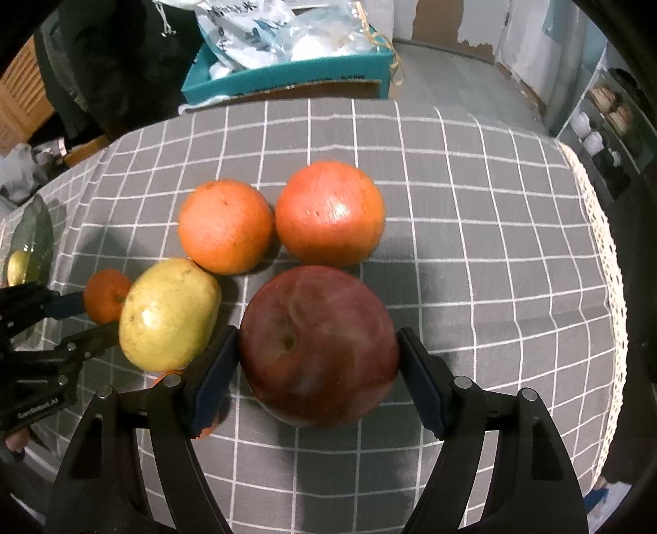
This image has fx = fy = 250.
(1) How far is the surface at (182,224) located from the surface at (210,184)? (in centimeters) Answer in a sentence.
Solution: The actual distance between the surface at (182,224) and the surface at (210,184) is close to 3.0 cm.
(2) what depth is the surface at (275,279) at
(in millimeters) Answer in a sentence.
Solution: The range from the camera to the surface at (275,279) is 105 mm.
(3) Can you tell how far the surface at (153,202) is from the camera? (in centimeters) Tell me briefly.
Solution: The surface at (153,202) is at a depth of 19.8 cm.
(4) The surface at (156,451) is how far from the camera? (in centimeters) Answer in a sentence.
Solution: The distance from the camera to the surface at (156,451) is 4.1 cm.
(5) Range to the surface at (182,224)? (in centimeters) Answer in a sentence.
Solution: Looking through the camera, the surface at (182,224) is about 13.4 cm away.
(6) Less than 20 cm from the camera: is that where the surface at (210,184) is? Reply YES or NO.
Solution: YES.
